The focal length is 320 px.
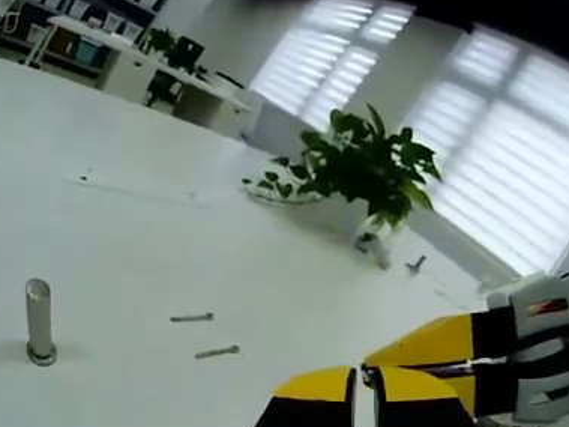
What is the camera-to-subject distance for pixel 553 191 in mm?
1712

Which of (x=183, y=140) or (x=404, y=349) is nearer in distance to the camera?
(x=404, y=349)

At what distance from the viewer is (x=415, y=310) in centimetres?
65.9

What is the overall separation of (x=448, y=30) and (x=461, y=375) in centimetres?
330.7

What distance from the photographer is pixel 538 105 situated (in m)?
1.84

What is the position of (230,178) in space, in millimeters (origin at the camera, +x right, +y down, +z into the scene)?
(-140, -89, 805)

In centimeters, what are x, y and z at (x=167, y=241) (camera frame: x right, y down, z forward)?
(-16.1, 3.5, 41.3)

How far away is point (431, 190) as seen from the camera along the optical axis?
7.639ft

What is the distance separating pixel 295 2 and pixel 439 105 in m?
3.08

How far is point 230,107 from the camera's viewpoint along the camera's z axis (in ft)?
9.98

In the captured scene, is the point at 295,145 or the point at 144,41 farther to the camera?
the point at 144,41

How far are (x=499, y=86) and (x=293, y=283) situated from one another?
2629 mm

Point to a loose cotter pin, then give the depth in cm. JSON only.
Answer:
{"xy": [215, 351], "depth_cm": 28.8}

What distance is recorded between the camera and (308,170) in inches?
32.47

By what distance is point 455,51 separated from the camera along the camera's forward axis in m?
2.36

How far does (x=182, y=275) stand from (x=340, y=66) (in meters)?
3.40

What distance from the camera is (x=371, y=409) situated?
0.996 feet

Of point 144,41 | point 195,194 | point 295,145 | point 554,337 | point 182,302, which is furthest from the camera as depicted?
point 144,41
